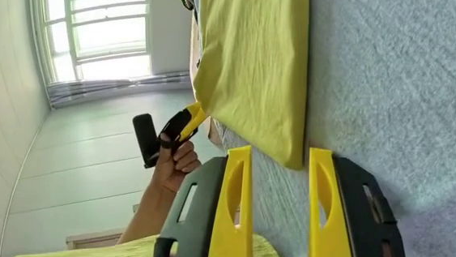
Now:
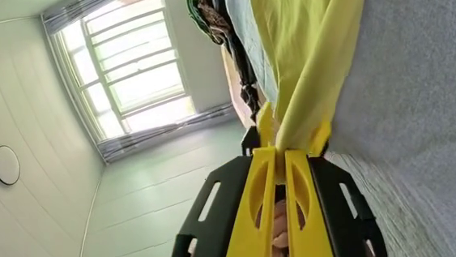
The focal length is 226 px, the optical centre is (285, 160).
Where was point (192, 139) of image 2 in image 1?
[141, 99]
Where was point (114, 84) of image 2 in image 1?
[78, 27]
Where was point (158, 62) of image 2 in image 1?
[127, 14]
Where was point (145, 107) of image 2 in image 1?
[102, 57]
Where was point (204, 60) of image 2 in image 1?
[172, 22]
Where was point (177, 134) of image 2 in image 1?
[128, 91]
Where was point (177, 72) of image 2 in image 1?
[144, 28]
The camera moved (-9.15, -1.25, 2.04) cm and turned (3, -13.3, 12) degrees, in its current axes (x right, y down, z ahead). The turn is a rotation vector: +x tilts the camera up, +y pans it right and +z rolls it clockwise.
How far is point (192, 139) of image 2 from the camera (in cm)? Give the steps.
Same point in image 1: (141, 99)
Lens distortion: too large to triangulate
Depth ≈ 405.4 cm
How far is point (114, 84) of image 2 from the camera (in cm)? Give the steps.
Same point in image 1: (78, 27)
Lens distortion: too large to triangulate
Depth ≈ 323.8 cm
